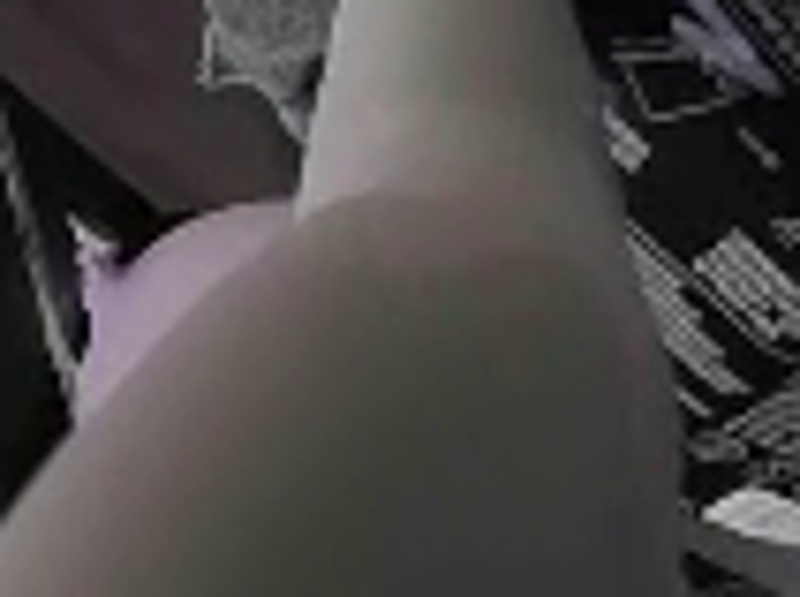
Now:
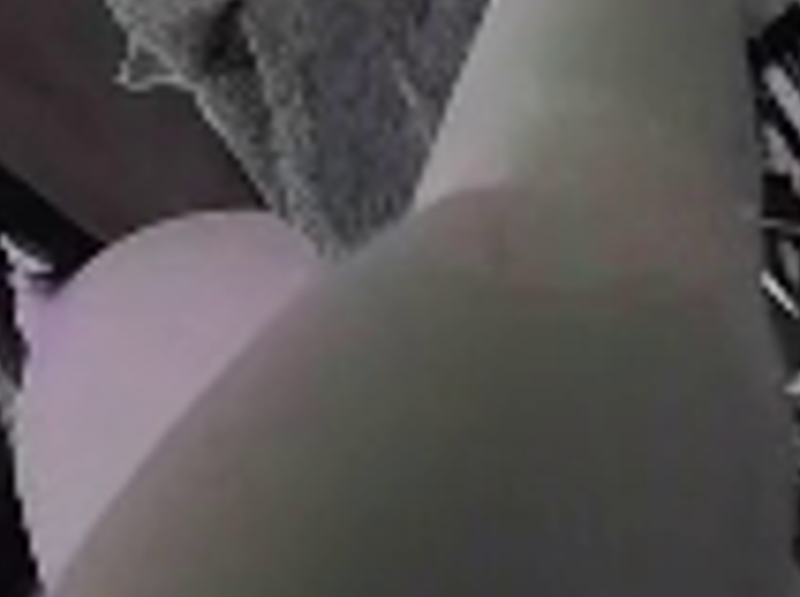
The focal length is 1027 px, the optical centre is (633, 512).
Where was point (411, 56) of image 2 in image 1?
hidden
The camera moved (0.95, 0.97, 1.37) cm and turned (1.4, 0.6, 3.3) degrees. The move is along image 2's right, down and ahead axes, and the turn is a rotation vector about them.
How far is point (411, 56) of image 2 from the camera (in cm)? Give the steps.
Match in image 1: hidden, so can't triangulate
Depth by eye ≈ 14.5 cm
